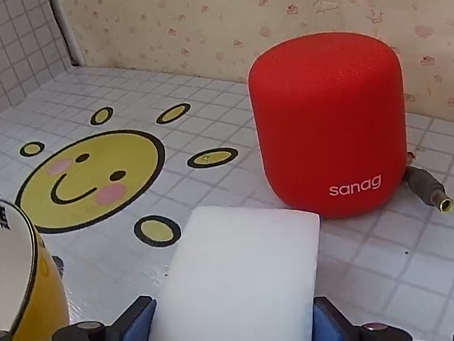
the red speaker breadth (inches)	3
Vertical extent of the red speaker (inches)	3
